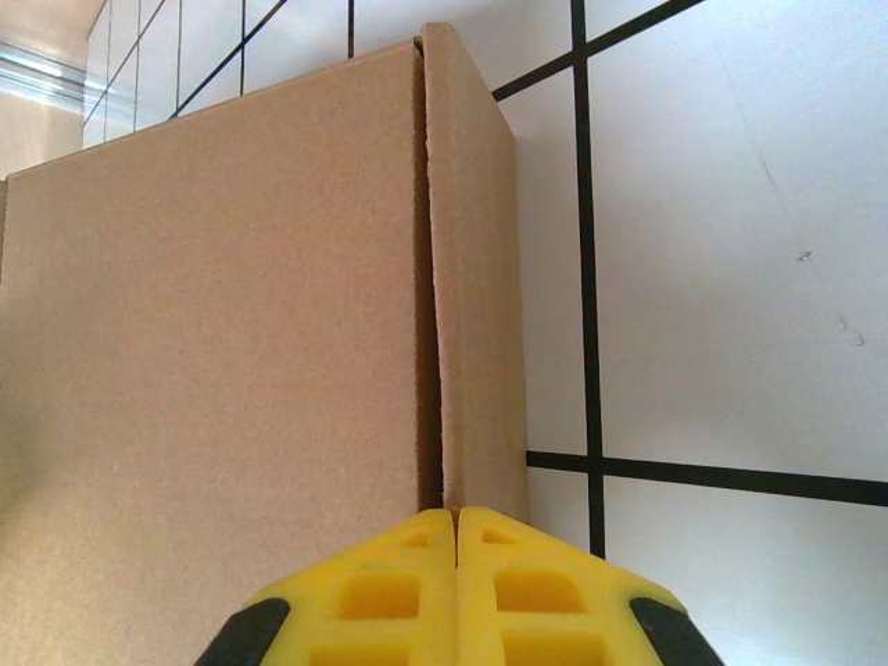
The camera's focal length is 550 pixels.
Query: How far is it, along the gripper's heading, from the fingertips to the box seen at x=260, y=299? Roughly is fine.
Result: 4 centimeters
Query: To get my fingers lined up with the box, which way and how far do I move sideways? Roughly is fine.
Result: 4 centimeters to the left
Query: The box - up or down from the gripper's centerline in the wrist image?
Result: Up
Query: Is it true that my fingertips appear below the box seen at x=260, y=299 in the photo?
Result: Yes
